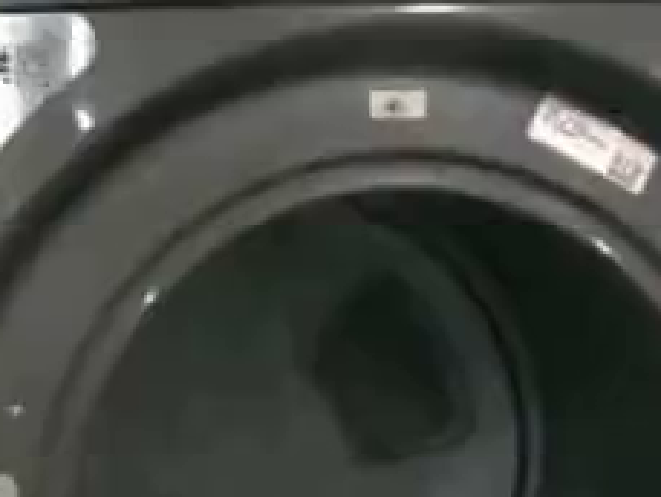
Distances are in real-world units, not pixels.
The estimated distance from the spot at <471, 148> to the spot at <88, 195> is 3 centimeters.
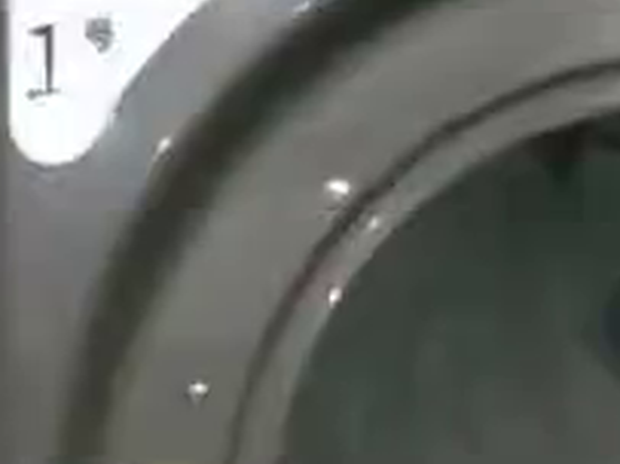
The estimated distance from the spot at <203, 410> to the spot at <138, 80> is 2 centimeters.
